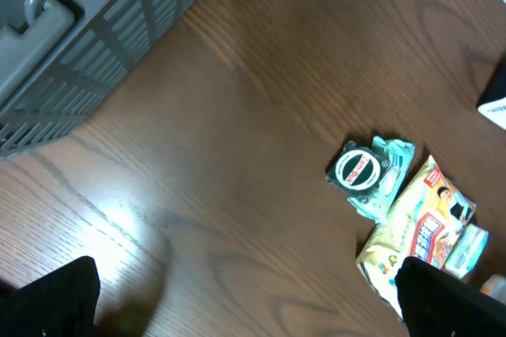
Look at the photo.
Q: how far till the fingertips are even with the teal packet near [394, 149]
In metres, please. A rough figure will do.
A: ~0.32 metres
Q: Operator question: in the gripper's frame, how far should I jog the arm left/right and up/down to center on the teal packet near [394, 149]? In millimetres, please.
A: right by 203 millimetres, down by 93 millimetres
